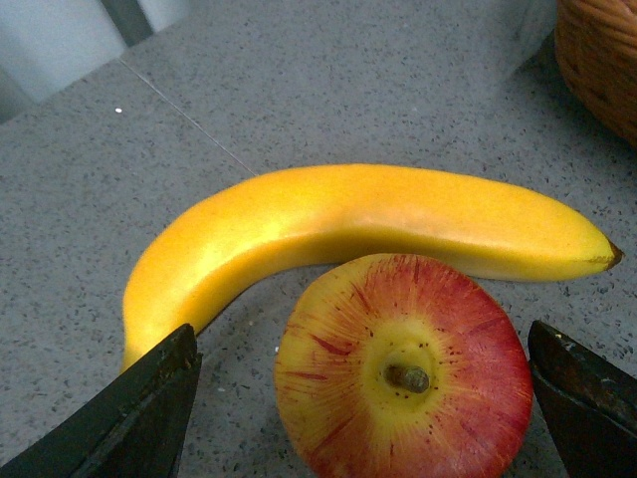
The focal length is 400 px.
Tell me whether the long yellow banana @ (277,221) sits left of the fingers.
Yes
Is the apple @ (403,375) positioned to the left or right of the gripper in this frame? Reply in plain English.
Right, no doubt.
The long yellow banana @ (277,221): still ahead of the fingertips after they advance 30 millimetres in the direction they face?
Yes
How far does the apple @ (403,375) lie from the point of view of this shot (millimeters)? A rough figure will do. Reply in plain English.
91 millimetres or so.
